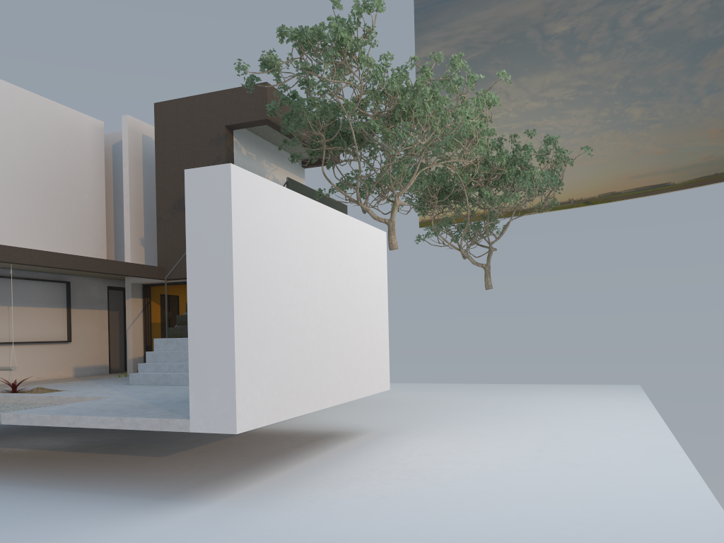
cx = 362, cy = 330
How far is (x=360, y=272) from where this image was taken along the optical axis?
832 centimetres

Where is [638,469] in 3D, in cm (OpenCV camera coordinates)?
(288, 146, 652)

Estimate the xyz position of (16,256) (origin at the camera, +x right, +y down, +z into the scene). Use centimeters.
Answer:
(-547, -118, 989)

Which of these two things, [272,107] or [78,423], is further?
[272,107]

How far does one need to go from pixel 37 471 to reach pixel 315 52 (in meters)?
6.65

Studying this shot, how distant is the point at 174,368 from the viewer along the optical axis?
32.4 ft

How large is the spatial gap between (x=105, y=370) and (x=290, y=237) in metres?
9.50

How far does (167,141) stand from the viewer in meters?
13.2

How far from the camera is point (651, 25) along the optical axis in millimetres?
18974

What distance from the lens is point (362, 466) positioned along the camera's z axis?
6.97 metres

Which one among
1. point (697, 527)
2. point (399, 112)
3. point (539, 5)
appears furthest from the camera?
point (539, 5)

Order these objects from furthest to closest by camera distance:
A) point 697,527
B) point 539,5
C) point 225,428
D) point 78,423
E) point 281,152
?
point 539,5
point 281,152
point 78,423
point 225,428
point 697,527

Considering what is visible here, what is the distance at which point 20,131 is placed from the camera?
40.3 ft

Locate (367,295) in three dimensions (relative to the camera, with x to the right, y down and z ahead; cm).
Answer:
(7, -47, 853)

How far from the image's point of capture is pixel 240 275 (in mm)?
5530

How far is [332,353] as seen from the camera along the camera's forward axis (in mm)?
7389

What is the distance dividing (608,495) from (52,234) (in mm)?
11863

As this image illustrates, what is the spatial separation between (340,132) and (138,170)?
530 centimetres

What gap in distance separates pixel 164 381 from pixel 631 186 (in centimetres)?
1599

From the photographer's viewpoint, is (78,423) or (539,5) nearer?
(78,423)

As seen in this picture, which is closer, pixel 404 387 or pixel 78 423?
pixel 78 423

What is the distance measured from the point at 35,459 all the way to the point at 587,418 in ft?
26.8

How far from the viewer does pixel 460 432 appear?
9.20 metres
